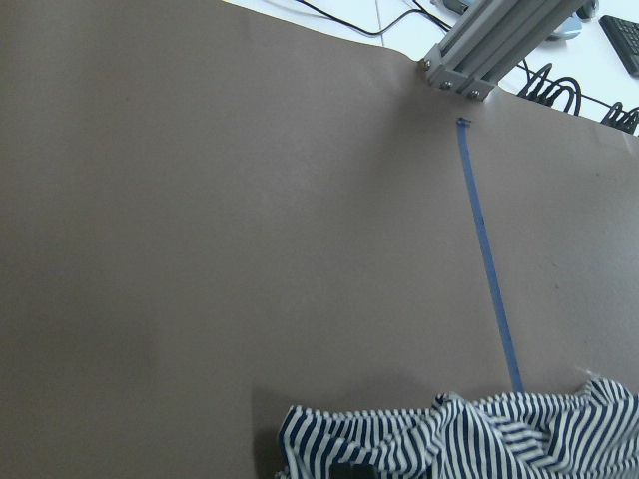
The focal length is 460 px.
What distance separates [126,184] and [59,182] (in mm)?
35

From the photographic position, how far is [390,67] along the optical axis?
0.415m

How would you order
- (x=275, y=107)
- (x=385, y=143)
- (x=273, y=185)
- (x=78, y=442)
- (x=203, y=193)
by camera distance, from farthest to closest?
(x=385, y=143) > (x=275, y=107) > (x=273, y=185) > (x=203, y=193) > (x=78, y=442)

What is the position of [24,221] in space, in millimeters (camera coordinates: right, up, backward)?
(-155, 11, -243)

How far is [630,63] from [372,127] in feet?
2.504

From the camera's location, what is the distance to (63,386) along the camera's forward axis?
8.73 inches

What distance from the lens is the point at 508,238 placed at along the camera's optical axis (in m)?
0.394

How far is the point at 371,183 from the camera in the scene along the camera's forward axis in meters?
0.354

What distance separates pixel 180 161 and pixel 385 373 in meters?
0.187

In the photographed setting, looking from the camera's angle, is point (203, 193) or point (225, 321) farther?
point (203, 193)

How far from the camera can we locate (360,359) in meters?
0.288

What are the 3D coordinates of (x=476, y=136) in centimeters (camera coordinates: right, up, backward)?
(14.5, 9.9, -43.1)

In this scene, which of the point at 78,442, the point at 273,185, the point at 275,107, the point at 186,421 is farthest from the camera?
the point at 275,107

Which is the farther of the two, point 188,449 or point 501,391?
point 501,391

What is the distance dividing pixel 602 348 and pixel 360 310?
0.231m

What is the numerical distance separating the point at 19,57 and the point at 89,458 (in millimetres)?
232

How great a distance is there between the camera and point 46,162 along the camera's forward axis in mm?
259

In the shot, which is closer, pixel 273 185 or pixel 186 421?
pixel 186 421

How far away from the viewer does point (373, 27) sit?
23.77 inches

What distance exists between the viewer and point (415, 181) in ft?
1.230

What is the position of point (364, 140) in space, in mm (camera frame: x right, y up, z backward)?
(36, 81, -369)

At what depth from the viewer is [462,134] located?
42.4 cm

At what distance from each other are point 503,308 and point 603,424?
10.9 centimetres
